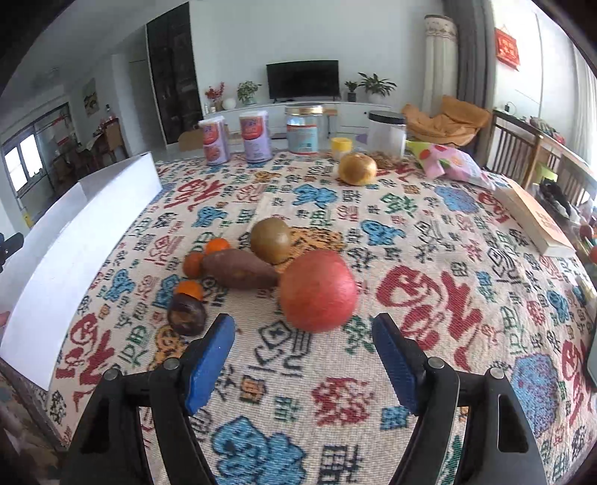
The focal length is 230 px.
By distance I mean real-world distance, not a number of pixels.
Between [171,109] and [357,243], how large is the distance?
3.633m

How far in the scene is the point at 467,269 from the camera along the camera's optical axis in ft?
0.733

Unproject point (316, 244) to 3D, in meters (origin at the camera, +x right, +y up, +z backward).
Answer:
(0.017, 0.015, -0.269)

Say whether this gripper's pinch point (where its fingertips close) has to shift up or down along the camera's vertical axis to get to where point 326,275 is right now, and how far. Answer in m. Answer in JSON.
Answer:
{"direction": "up", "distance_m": 0.024}

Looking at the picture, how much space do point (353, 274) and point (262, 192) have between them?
0.223 metres

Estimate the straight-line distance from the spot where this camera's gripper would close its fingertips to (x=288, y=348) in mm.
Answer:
65

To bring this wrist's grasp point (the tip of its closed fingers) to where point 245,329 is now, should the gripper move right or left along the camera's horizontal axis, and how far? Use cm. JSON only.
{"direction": "left", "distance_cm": 5.2}

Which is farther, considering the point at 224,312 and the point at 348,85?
the point at 348,85

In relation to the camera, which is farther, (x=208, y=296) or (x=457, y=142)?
(x=457, y=142)

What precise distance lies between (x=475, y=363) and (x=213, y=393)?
0.741 feet

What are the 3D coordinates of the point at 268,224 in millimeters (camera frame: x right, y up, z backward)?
(-35, 34, -236)

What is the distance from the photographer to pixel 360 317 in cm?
19.7

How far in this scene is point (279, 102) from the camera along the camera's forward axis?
2.392m

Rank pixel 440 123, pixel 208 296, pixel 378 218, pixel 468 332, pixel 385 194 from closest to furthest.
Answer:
pixel 468 332, pixel 208 296, pixel 378 218, pixel 385 194, pixel 440 123

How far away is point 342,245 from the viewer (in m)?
0.265

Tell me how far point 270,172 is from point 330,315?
1.165 ft

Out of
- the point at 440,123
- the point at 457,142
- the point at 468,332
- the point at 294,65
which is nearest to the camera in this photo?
the point at 468,332

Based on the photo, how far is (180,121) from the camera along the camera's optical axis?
2.563m

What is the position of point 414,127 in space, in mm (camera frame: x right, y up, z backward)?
(932, 1067, -1513)

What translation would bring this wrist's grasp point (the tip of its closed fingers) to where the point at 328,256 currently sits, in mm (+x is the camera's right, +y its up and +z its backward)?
(18, 37, -32)

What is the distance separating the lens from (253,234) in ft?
0.789

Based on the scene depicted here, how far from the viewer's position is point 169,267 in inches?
10.13

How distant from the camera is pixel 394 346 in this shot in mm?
81

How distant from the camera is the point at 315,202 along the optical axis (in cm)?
33.8

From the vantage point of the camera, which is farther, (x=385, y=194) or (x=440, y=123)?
(x=440, y=123)

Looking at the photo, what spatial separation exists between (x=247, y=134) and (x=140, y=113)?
4.521 metres

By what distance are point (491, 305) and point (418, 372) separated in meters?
0.207
